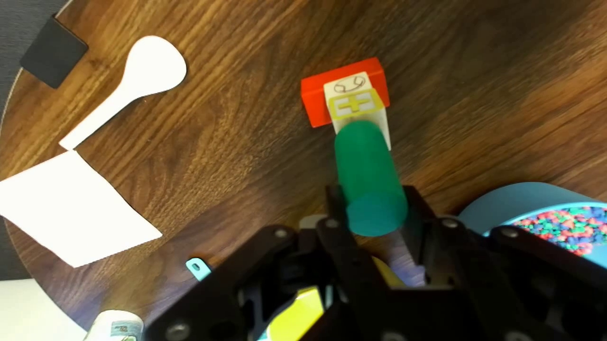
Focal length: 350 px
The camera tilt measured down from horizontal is 52 degrees.
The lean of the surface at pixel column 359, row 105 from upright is 3 degrees.
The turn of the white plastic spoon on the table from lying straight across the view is 38 degrees.
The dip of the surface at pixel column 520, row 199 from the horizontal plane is 65 degrees.
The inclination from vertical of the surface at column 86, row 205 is 89 degrees.
